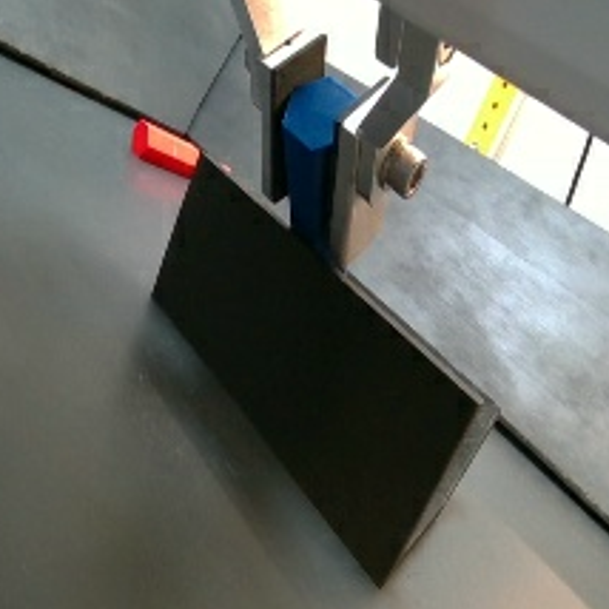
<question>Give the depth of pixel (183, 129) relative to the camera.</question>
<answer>19.6 inches.</answer>
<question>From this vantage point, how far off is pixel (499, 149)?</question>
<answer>23.7 inches.</answer>
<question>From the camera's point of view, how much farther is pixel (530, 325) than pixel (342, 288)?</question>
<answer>8.9 inches.</answer>
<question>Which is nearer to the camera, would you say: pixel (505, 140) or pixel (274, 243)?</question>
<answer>Pixel (274, 243).</answer>
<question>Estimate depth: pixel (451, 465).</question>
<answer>4.7 inches.</answer>
